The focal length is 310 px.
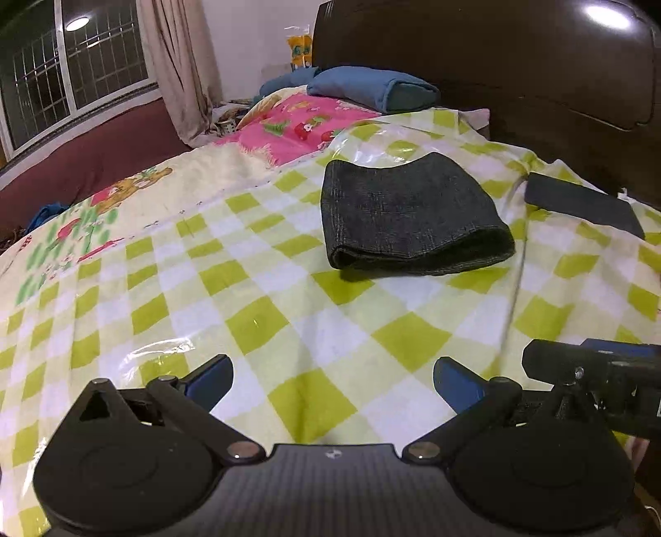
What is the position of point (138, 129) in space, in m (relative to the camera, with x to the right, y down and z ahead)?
(-1.281, -1.027, 1.526)

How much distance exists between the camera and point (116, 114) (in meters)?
1.444

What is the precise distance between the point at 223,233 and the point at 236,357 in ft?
0.919

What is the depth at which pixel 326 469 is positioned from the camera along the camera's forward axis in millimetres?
54

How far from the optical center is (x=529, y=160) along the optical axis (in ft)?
1.757

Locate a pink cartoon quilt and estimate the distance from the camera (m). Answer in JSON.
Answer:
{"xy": [298, 124], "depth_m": 0.739}

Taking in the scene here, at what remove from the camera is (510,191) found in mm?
438

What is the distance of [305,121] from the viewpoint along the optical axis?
0.730 metres

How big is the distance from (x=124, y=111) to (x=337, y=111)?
5.768ft

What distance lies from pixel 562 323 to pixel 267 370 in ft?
0.906

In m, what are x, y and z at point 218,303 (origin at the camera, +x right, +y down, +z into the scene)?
(-0.132, 0.021, 0.338)

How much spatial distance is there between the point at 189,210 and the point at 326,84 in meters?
0.537

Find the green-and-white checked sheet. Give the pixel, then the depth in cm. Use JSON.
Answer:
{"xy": [289, 322], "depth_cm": 29.7}

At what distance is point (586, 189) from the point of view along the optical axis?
432mm

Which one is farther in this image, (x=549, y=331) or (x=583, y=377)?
(x=549, y=331)

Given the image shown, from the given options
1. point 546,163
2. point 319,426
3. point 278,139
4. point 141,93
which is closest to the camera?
point 319,426

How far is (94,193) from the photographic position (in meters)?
1.494

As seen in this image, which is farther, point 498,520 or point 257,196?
point 257,196

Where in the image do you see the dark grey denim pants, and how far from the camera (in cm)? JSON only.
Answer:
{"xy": [409, 215], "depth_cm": 37.4}

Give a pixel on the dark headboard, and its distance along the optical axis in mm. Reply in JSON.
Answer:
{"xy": [496, 62], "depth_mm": 554}

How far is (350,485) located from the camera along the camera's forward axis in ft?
0.162
